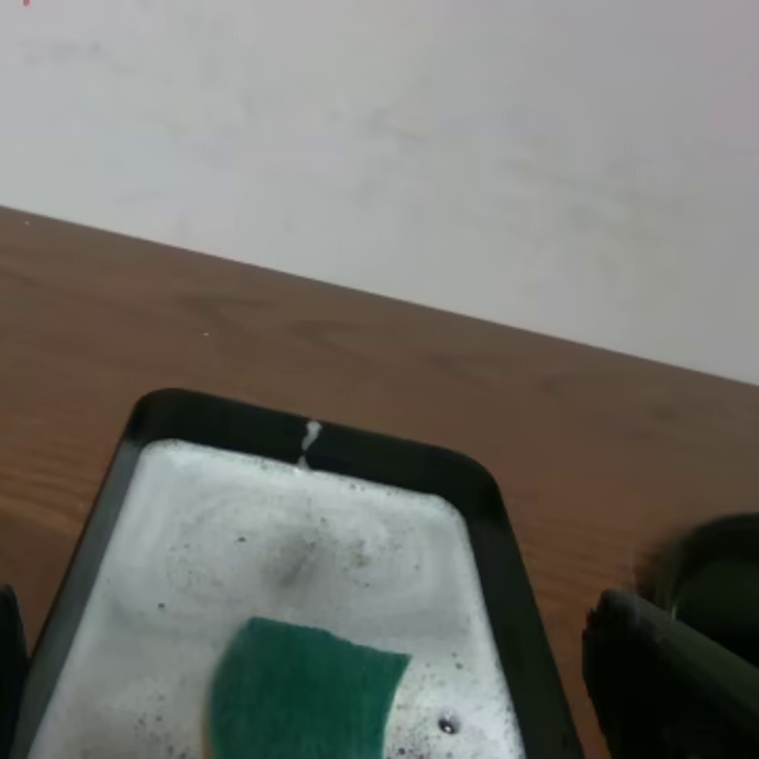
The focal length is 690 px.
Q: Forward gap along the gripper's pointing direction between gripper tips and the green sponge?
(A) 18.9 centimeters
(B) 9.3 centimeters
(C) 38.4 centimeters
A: (B)
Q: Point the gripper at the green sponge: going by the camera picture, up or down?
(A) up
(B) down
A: (B)
